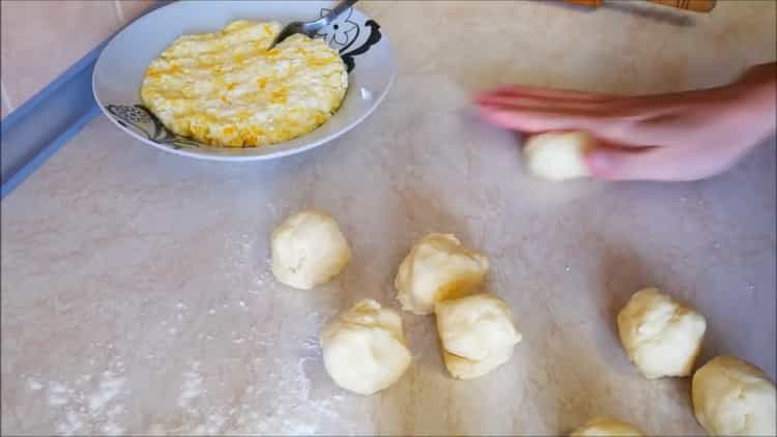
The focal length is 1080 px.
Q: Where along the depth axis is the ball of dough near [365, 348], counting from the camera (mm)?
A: 687 millimeters
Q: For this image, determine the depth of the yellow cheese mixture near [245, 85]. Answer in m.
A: 0.841 meters
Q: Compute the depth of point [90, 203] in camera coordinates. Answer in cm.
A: 79.1 centimeters
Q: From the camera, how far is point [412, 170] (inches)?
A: 33.2 inches
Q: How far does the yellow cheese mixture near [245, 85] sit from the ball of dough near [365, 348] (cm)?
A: 26.0 centimeters
